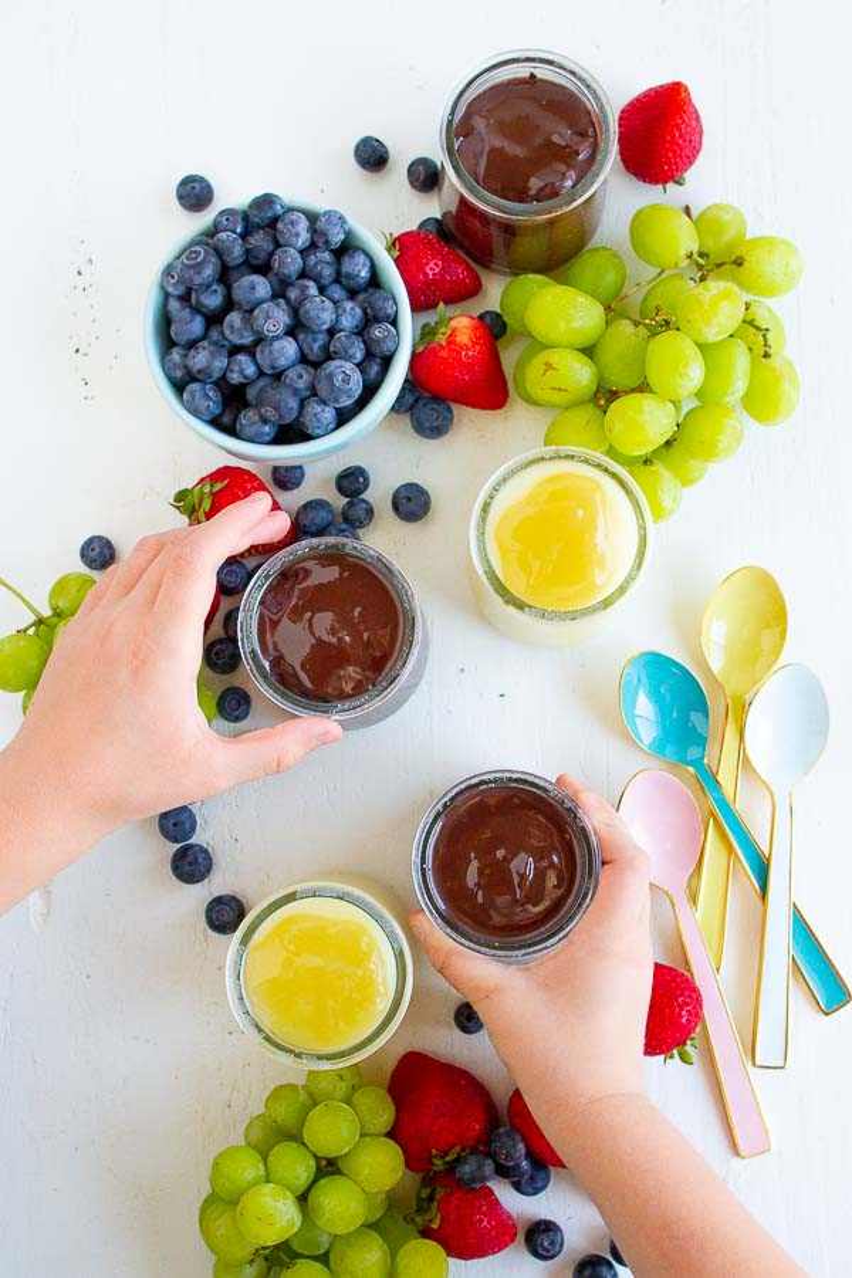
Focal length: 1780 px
For a two-finger grasp, how wide is the blue ceramic bowl @ (310, 446), in cm?
=> About 8.9 centimeters
open gripper how much for the bowl of blueberries @ (279, 331), in cm?
=> About 9.2 centimeters
Give me the width of the bunch of green grapes @ (662, 347), please. I need it in cm.
=> About 8.8 centimeters
